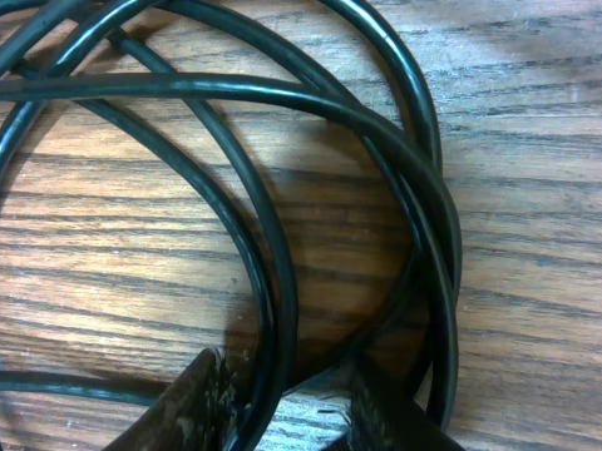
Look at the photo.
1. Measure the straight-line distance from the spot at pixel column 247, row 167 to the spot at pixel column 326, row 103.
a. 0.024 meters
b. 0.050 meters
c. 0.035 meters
a.
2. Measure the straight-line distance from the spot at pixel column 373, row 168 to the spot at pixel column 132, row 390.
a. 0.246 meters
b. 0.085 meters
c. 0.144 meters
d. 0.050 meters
b.
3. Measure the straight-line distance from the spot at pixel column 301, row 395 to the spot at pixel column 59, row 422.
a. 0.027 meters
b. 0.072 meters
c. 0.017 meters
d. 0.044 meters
b.
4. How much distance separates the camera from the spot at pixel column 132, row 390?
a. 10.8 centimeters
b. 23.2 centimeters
a.
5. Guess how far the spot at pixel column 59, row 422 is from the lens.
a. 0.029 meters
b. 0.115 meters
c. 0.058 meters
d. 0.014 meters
b.
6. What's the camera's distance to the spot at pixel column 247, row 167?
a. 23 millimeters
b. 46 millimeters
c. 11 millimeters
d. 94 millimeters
d.
